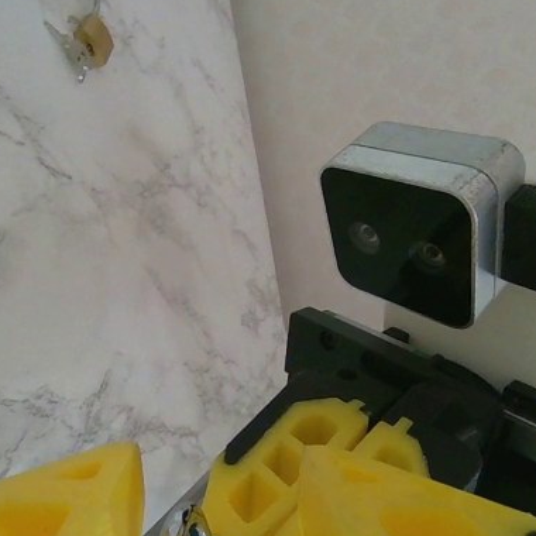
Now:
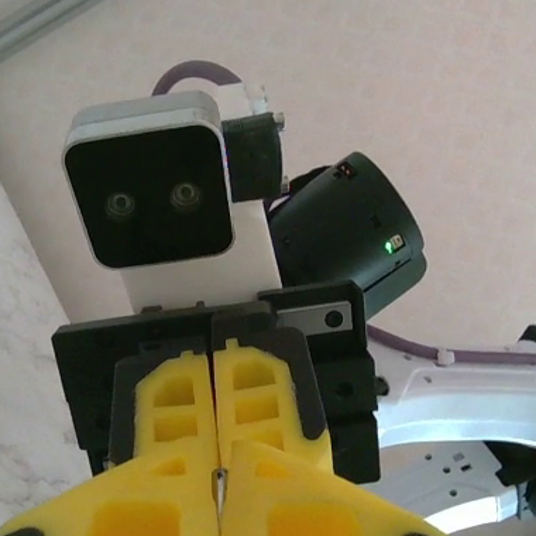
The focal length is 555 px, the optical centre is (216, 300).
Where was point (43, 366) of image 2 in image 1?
[237, 241]
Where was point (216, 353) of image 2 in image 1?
moved
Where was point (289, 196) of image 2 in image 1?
moved
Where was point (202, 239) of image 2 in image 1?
moved
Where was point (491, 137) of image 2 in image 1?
out of view
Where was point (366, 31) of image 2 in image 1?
out of view
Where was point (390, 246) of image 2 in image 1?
moved
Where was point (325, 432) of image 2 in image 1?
moved
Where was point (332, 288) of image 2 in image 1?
moved
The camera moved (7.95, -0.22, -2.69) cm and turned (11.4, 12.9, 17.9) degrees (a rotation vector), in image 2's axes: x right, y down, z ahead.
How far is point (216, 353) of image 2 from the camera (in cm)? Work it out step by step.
Same point in image 1: it moved, so can't triangulate
Estimated depth ≈ 15.1 cm
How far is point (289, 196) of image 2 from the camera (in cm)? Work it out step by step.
Same point in image 1: it moved, so can't triangulate
Estimated depth ≈ 25.7 cm
